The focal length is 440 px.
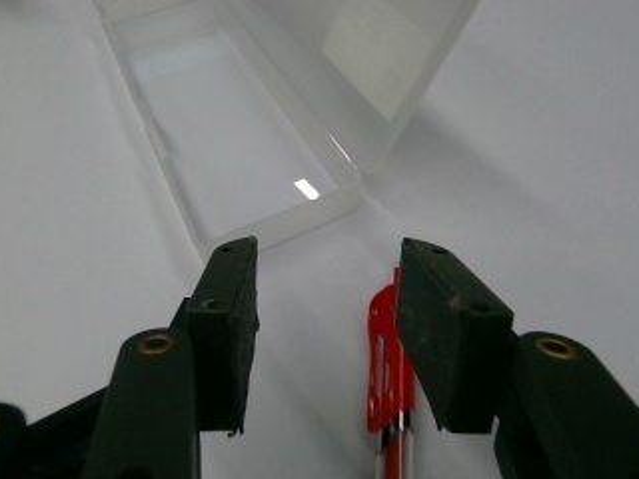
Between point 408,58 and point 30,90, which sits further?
point 30,90

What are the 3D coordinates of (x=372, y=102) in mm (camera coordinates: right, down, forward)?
(20, -53, 170)

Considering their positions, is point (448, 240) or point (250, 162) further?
point (250, 162)

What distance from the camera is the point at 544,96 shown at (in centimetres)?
23.0

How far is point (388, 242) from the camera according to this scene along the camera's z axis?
17.9 centimetres

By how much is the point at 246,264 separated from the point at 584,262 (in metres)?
0.145

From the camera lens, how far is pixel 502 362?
73 millimetres

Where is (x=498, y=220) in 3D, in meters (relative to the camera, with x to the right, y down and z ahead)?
(0.073, -0.008, 0.186)

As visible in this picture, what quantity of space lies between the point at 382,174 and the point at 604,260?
9.2cm

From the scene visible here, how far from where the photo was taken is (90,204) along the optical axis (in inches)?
7.48

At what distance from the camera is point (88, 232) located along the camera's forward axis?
18.1 cm

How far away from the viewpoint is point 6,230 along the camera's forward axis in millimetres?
182

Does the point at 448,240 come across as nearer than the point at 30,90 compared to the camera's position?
Yes

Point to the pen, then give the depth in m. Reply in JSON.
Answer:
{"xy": [386, 346], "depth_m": 0.146}

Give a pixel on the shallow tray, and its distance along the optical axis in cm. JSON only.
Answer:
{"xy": [232, 128], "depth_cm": 21.8}

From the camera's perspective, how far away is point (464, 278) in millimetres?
82

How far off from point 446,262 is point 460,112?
0.518 feet

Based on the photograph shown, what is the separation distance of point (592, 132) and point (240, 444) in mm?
207

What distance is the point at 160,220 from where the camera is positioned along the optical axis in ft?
0.608
